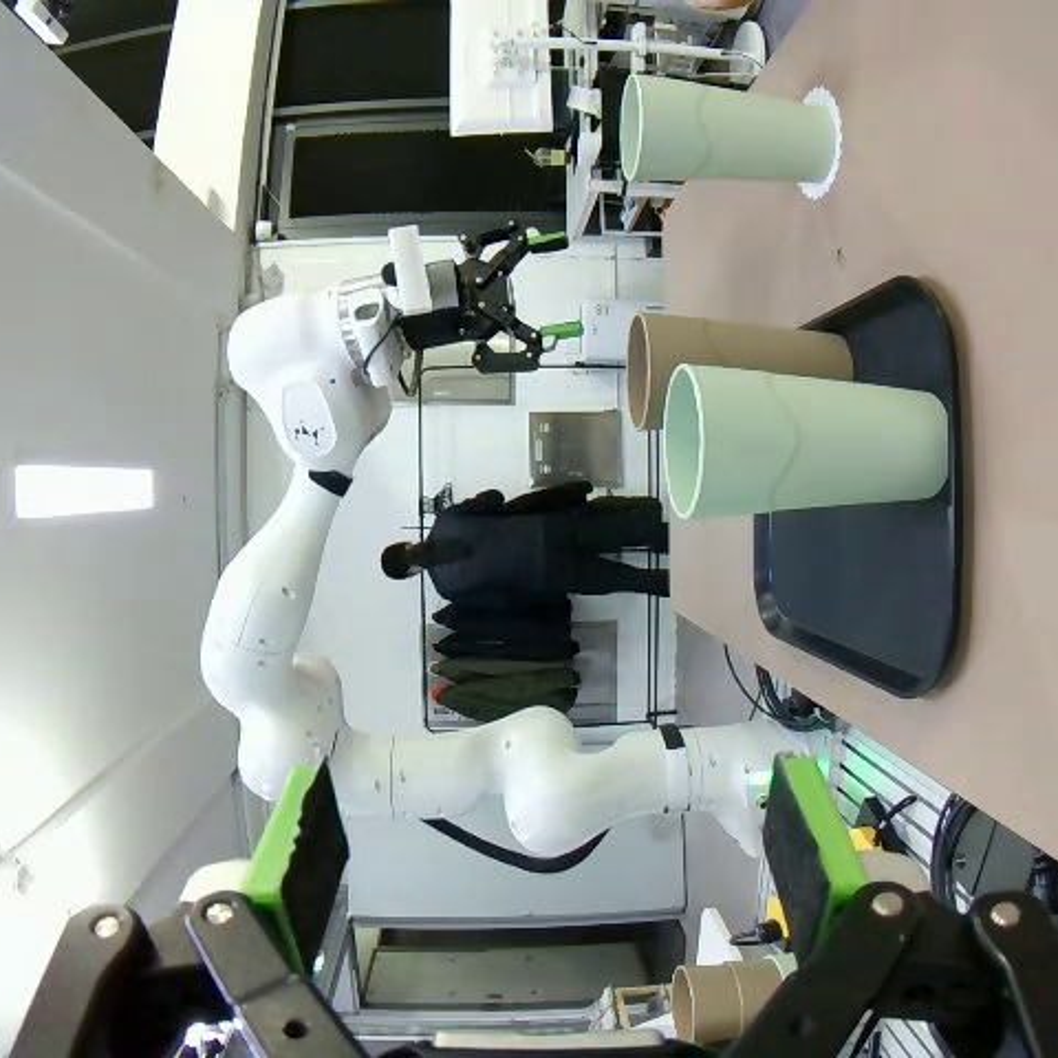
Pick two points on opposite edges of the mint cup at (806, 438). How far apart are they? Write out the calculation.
Real size ~ 7.2 cm
Endpoints: (806, 378), (806, 508)
Apparent size = 508 - 378 = 130 px
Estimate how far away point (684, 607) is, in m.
1.062
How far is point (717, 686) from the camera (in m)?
3.595
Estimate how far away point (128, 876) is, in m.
2.722
